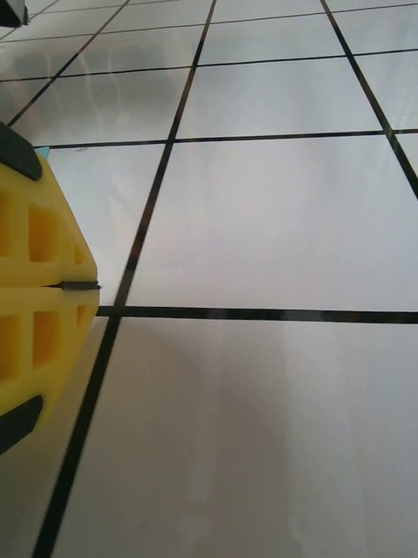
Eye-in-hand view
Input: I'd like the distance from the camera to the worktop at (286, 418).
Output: ~7.8 cm.
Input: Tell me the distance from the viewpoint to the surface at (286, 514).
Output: ~6.6 cm.
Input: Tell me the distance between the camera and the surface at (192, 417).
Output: ~8.0 cm.
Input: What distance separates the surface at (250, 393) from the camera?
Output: ~8.3 cm.
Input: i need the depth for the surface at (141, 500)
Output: ~7.0 cm.
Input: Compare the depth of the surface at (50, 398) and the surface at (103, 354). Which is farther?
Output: The surface at (103, 354).
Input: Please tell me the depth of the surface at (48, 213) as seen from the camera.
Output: ~6.9 cm.
